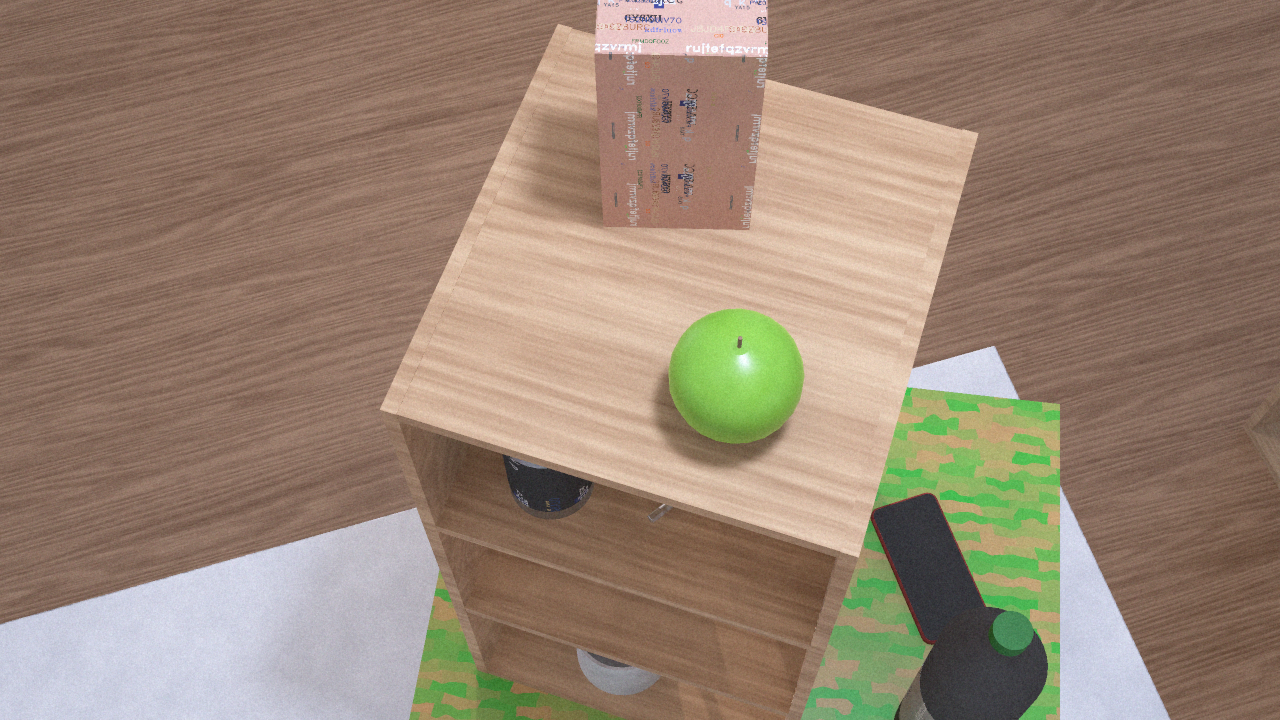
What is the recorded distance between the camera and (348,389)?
247.5cm

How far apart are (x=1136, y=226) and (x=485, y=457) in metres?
1.843

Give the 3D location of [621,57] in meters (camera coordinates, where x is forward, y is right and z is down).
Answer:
(0.808, -0.010, -0.165)

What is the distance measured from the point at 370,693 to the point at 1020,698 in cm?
60.5

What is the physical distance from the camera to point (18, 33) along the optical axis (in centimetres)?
283.2

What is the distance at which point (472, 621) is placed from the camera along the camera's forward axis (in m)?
1.271

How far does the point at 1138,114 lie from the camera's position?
272.5cm

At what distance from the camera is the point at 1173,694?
222.7cm

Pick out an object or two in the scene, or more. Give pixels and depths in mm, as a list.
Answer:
- phone (926, 562): 1442 mm

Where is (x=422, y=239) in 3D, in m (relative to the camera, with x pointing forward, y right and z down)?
(2.611, -0.383, -0.212)

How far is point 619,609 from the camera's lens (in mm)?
1226

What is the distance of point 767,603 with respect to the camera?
40.74 inches

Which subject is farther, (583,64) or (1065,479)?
(1065,479)

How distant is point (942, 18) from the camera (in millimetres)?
2833

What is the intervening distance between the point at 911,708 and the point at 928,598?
168 mm

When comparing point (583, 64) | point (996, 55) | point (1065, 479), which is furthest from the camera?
point (996, 55)

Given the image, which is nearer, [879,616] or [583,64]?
[583,64]

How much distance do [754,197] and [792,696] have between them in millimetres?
440
